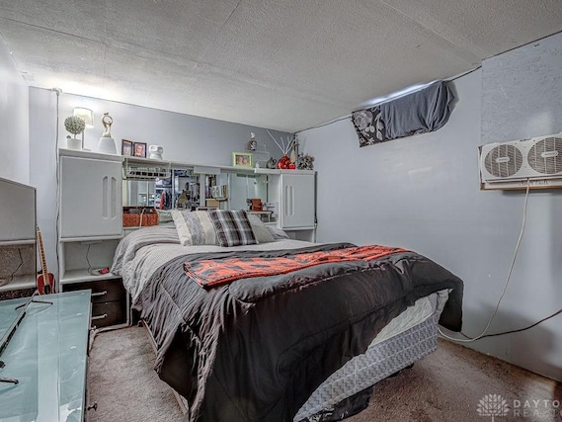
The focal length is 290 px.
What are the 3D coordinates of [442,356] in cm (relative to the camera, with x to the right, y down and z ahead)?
(123, 111, 224)

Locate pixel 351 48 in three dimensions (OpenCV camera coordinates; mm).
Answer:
(481, -1117, 2010)

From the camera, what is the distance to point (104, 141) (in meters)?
2.78

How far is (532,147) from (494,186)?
13.2 inches

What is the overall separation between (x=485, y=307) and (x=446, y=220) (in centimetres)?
74

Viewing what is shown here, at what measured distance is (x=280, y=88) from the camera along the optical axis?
8.79 feet

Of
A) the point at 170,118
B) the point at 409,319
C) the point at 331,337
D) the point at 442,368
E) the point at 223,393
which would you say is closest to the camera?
the point at 223,393

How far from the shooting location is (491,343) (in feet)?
7.41

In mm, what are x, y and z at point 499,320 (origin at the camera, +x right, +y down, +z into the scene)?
(1649, 829, 2221)

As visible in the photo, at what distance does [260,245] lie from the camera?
2.75 m

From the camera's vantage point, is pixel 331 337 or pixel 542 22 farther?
pixel 542 22

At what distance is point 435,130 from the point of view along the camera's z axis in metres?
2.62

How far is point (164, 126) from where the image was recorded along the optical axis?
3.27 metres

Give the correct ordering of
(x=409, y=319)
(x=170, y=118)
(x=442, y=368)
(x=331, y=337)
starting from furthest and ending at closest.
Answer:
1. (x=170, y=118)
2. (x=442, y=368)
3. (x=409, y=319)
4. (x=331, y=337)

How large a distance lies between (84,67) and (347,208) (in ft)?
9.45

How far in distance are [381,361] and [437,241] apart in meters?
1.46

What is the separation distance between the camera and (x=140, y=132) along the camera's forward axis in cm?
314

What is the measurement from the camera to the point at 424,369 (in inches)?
79.7

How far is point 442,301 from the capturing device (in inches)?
73.1

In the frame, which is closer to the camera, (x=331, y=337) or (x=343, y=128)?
(x=331, y=337)

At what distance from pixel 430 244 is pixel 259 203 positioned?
2067 millimetres

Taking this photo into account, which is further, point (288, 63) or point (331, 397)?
point (288, 63)

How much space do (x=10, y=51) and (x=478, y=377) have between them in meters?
3.94
